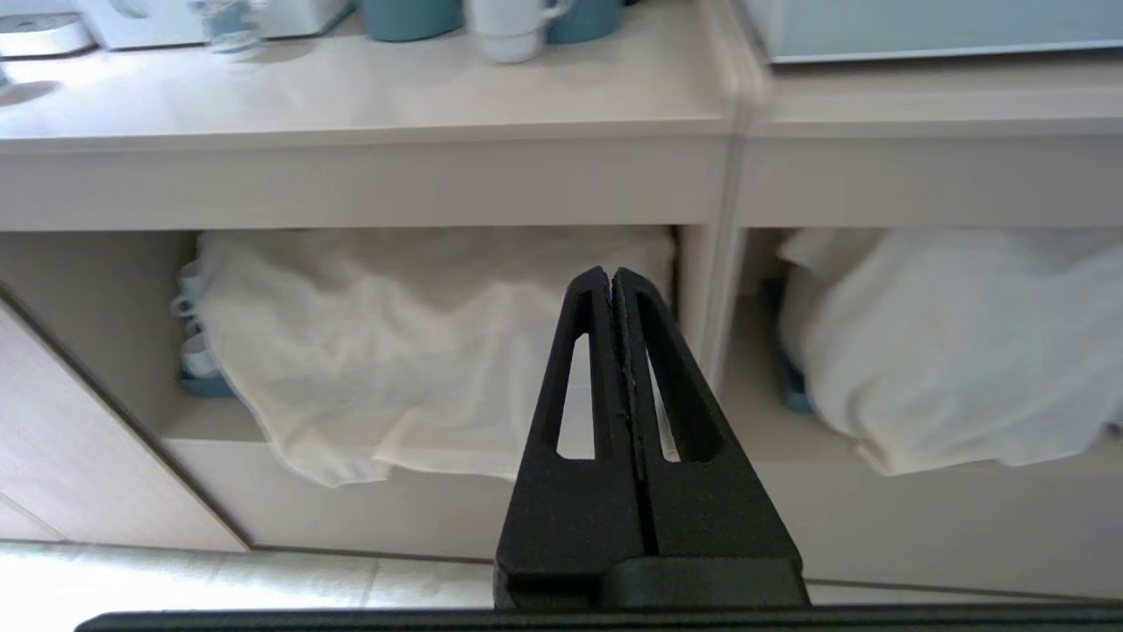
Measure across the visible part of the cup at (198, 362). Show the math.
True size ≈ 6.9 cm
Endpoints: (186, 341), (208, 378)
Apparent size = √((208 − 186)² + (378 − 341)²) = 43 px
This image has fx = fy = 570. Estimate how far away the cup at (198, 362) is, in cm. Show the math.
Distance = focal length × true size / apparent size = 570 × 6.9 / 43 = 91.5 cm
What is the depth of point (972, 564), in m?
0.92
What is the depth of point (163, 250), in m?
0.90
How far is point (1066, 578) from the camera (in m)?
0.93
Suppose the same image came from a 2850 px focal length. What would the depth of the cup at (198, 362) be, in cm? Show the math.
Distance = focal length × true size / apparent size = 2850 × 6.9 / 43 = 457.3 cm
